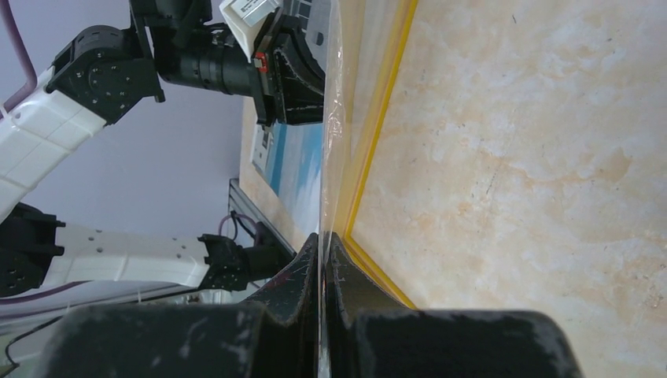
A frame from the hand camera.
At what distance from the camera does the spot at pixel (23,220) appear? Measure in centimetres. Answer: approx. 38.7 centimetres
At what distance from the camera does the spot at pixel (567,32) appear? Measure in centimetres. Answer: approx. 22.0 centimetres
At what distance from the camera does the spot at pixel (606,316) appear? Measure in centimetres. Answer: approx. 21.5 centimetres
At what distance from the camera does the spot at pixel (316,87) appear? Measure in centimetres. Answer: approx. 33.4 centimetres
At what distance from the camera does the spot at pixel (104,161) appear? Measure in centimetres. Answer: approx. 69.7 centimetres
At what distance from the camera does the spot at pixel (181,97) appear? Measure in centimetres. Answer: approx. 72.9 centimetres
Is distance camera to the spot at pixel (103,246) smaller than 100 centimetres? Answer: yes
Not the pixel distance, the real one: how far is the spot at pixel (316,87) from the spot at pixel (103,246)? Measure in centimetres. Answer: approx. 34.6 centimetres
